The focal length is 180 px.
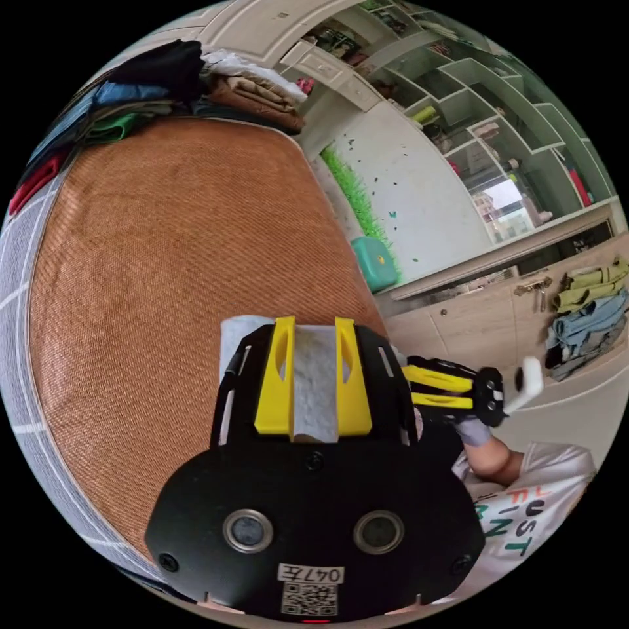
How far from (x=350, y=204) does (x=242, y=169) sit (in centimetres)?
200.1

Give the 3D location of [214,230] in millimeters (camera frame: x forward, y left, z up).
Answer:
(446, 293, 257)

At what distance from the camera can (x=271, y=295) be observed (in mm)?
508

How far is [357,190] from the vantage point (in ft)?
6.67

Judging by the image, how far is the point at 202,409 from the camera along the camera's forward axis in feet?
1.10

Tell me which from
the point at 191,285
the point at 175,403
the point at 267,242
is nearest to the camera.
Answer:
the point at 175,403

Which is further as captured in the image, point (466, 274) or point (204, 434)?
point (466, 274)

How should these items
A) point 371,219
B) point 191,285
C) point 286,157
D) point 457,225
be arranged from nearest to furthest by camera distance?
point 191,285
point 286,157
point 457,225
point 371,219

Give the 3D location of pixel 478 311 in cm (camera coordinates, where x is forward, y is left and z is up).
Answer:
(129.5, -148.9, 7.5)

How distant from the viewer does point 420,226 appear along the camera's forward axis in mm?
1636

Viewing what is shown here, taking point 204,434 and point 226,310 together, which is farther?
point 226,310

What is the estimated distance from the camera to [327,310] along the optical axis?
60.4 centimetres

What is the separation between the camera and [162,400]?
29.0 centimetres

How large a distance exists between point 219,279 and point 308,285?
10.95 inches

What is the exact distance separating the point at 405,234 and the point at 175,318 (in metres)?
2.19

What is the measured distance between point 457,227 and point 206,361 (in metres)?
2.15

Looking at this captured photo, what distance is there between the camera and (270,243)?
54.5 centimetres

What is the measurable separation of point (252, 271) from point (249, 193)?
32.8 centimetres

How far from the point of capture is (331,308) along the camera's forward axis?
61.9 centimetres

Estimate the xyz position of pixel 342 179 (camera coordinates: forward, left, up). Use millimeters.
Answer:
(2117, -364, 1961)

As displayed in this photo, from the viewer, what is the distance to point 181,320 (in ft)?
1.17

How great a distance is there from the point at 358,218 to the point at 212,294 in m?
2.28
